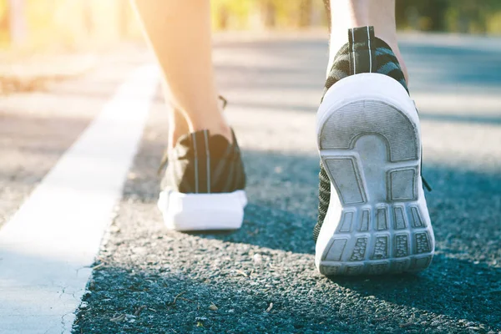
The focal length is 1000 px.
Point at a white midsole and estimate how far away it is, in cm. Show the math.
Position in the image: (336, 209)
Opposite edges: (363, 264), (366, 73)
Size in pixels = sqrt((366 - 363)^2 + (264 - 73)^2) = 191 px
True size ≈ 16.4 cm
Distance = focal length * true size / size in pixels = 1000 * 16.4 / 191 = 85.9 cm
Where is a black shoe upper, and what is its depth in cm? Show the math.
Position in the image: (351, 67)
Opposite edges: (315, 240), (373, 28)
Size in pixels = sqrt((373 - 315)^2 + (240 - 28)^2) = 220 px
True size ≈ 19.6 cm
Distance = focal length * true size / size in pixels = 1000 * 19.6 / 220 = 89.1 cm
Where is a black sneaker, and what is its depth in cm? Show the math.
Position in the image: (369, 167)
Opposite edges: (364, 27), (376, 272)
Size in pixels = sqrt((376 - 364)^2 + (272 - 27)^2) = 245 px
True size ≈ 21.6 cm
Distance = focal length * true size / size in pixels = 1000 * 21.6 / 245 = 88.2 cm
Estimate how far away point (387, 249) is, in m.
0.880
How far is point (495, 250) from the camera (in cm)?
102.3
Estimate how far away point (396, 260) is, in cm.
88.5
